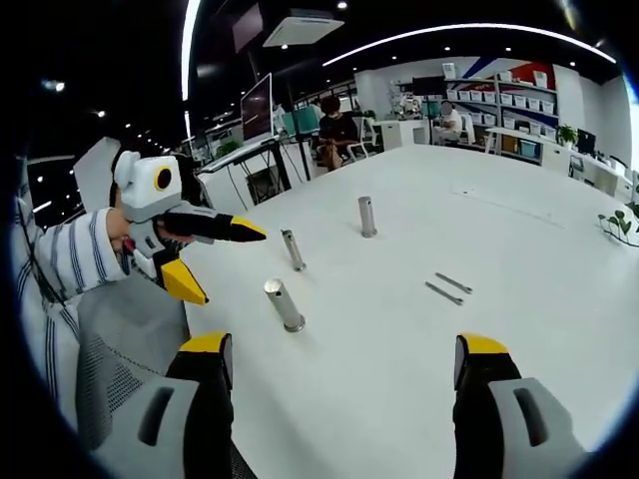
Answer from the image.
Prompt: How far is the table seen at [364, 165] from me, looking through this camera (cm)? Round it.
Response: 74 cm

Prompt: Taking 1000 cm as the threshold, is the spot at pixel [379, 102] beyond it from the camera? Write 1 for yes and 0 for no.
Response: 0

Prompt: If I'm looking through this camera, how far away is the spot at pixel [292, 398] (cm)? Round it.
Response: 15 cm

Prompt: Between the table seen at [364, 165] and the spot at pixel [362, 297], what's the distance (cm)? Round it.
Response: 62 cm

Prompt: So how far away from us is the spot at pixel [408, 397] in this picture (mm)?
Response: 132 mm

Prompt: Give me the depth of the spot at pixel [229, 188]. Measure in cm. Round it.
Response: 181 cm

